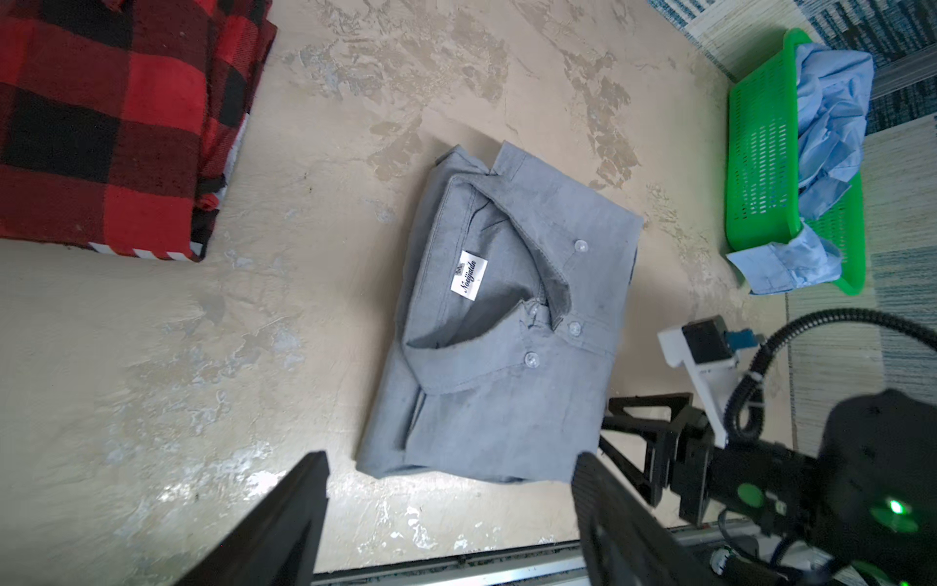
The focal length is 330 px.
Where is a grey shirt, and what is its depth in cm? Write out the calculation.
Pixel: (506, 330)
Opposite edges: (469, 478), (546, 164)
Size in pixels = √((546 - 469)² + (478 - 164)²) = 323 px
Actual size ≈ 25.6 cm
Distance = focal length · actual size / size in pixels = 330 · 25.6 / 323 = 26.2 cm
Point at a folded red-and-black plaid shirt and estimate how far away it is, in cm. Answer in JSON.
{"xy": [101, 127], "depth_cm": 17.6}
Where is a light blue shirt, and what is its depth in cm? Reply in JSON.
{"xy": [826, 127], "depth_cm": 51.0}
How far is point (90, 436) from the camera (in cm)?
18.9
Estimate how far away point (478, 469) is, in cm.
25.8
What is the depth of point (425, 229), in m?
0.27
